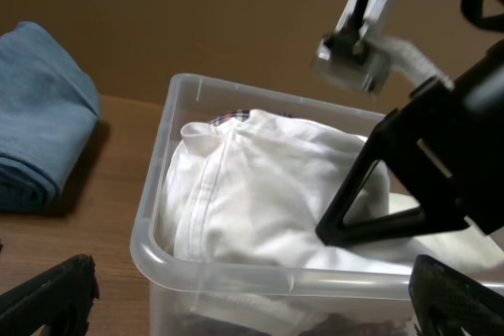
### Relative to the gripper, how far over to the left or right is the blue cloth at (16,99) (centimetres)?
27 cm to the left or so.

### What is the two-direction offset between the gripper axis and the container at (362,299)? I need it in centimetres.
The gripper should go 6 cm to the right and 7 cm down.

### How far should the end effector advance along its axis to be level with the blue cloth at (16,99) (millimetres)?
About 285 mm along the axis.

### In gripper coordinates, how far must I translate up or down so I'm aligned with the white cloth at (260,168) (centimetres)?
You'd move 3 cm down.

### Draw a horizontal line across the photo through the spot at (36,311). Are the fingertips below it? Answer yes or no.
No.

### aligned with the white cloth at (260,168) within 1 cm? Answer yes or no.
no

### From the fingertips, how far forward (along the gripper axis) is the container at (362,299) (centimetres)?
5 cm more.

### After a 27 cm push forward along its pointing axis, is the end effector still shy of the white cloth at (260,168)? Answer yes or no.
no

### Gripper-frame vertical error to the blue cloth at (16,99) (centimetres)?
The gripper should go 3 cm down.

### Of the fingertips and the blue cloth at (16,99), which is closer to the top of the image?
The blue cloth at (16,99) is closer to the top edge than the fingertips.

